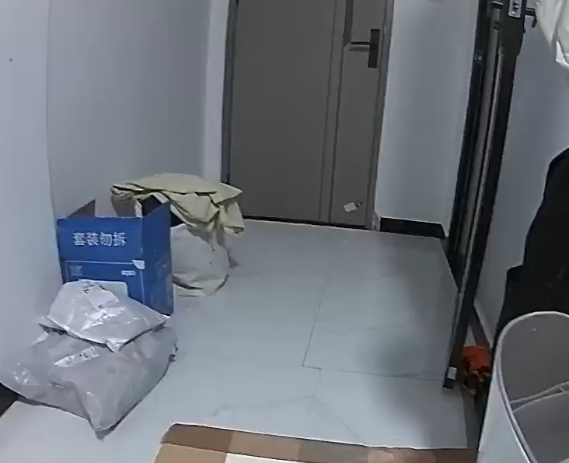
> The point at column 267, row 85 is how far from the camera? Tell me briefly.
About 2.39 m.
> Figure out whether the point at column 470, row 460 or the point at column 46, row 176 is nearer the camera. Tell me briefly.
The point at column 470, row 460 is nearer.
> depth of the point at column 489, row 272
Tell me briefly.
The camera is 1.28 m from the point at column 489, row 272.
